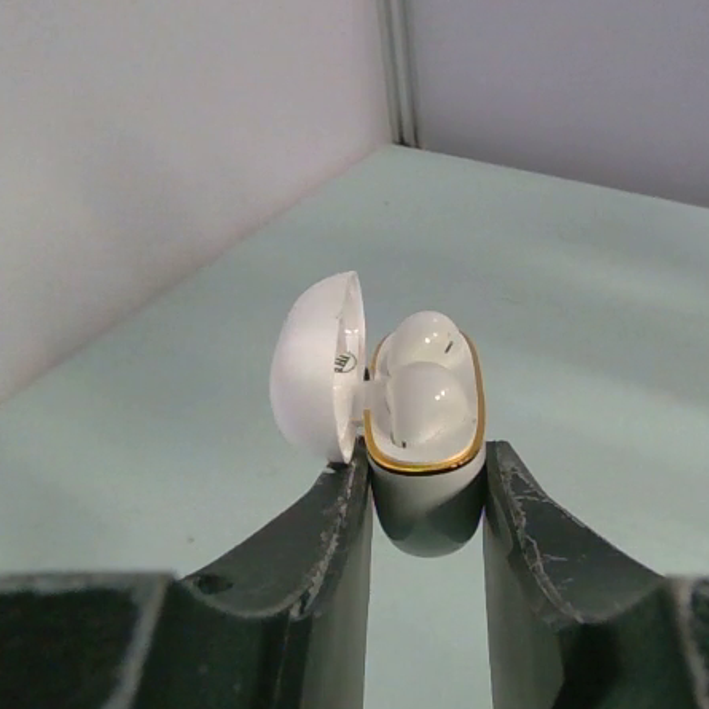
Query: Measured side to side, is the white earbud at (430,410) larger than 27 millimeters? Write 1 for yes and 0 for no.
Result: 0
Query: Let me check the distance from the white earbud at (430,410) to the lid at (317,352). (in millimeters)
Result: 24 millimeters
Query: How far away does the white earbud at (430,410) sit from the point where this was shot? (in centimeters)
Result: It's about 12.8 centimeters away.
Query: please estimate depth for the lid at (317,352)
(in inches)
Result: Approximately 5.1 inches.
